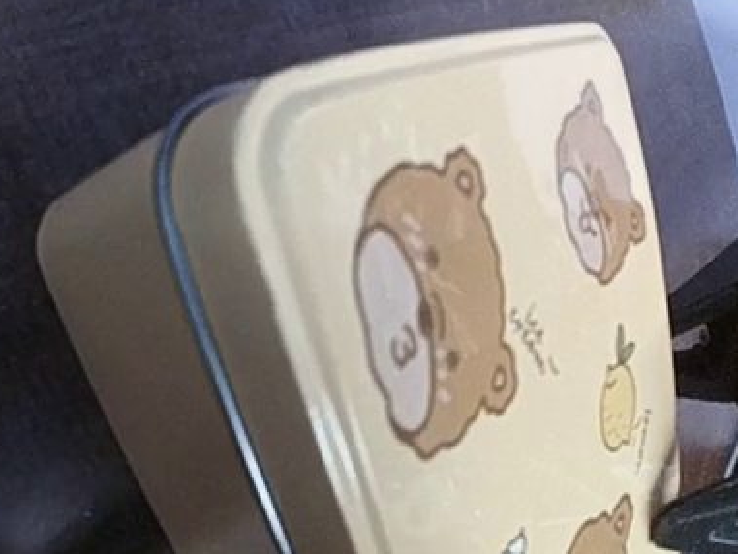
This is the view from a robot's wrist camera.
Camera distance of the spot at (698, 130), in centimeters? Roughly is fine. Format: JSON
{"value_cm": 40}

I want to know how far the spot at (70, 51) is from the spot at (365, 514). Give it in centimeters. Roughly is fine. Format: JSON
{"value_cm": 10}

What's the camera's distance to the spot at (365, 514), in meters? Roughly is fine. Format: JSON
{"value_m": 0.07}

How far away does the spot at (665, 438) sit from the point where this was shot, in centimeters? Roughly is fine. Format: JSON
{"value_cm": 15}

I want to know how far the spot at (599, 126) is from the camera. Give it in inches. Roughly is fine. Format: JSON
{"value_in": 5}

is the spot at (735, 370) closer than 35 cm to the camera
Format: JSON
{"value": true}

